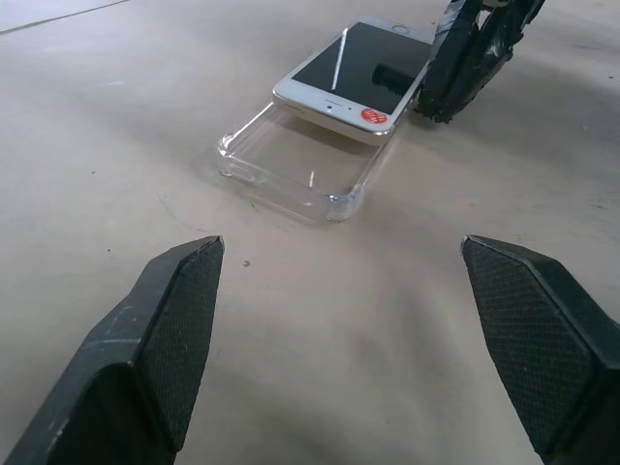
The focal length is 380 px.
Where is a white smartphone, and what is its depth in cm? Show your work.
Location: (358, 84)
Endpoints: (312, 54), (413, 97)
Size in pixels = √((413 − 312)² + (97 − 54)²) = 110 px
Physical size ≈ 5.7 cm
Depth = focal length × physical size / size in pixels = 380 × 5.7 / 110 = 19.7 cm
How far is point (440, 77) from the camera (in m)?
0.176
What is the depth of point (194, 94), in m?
0.179
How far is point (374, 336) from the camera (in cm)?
10.9
